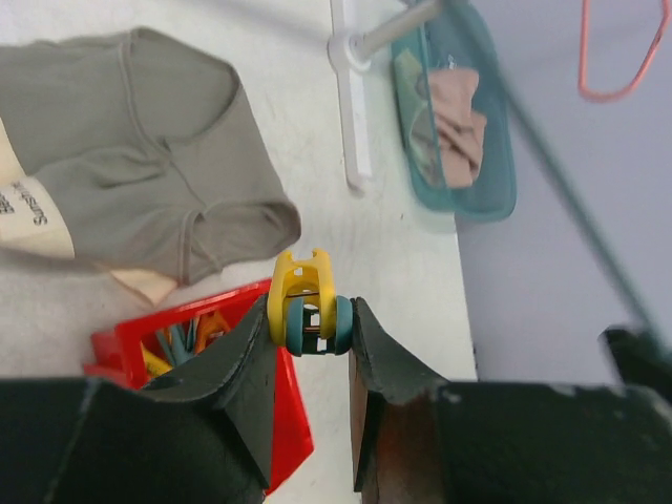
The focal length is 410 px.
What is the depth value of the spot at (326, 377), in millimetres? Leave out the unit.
454
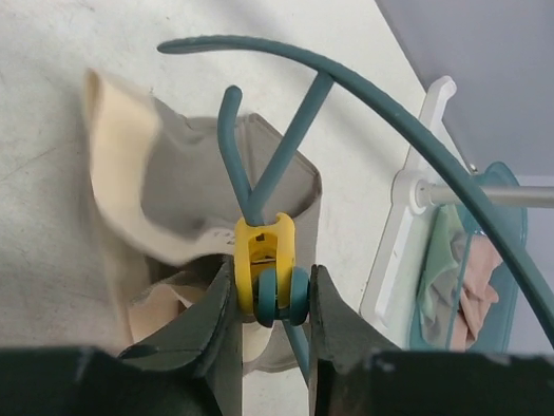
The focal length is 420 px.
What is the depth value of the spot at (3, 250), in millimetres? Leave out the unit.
216
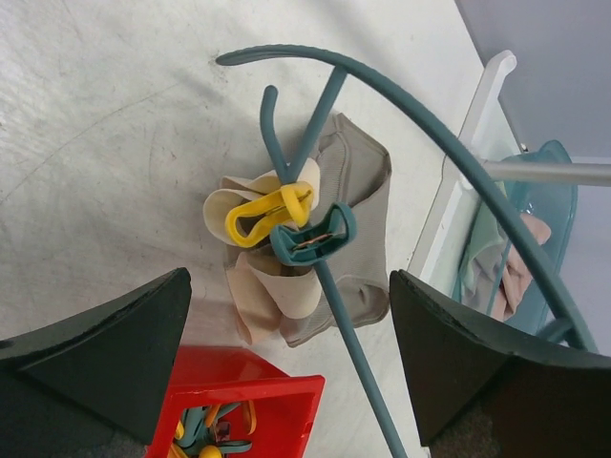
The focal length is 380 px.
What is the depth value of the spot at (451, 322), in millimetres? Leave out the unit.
91
